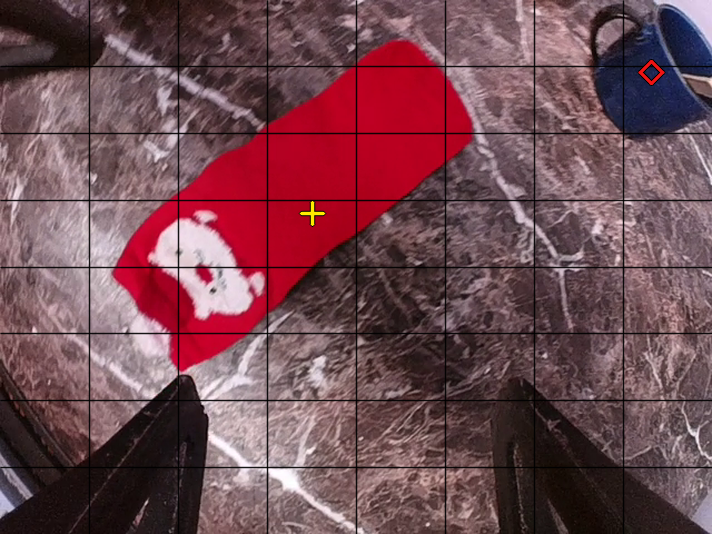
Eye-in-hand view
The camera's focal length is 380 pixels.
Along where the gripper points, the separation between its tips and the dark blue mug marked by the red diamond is 173 mm.
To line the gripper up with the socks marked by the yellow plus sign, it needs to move 20 mm to the left.
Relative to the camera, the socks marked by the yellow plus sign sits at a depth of 201 mm.
